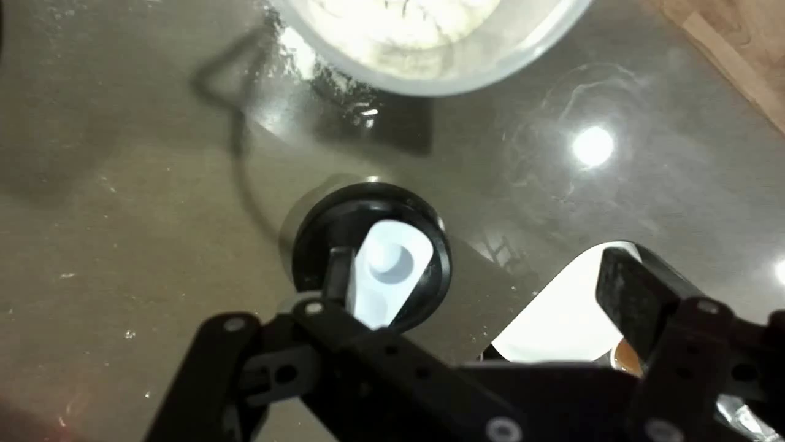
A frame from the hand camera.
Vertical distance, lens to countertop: 251 mm
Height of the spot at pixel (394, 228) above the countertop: 43 mm
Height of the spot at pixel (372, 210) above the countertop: 25 mm
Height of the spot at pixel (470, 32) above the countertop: 55 mm
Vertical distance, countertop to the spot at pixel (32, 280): 0 mm
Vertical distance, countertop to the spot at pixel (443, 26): 51 mm
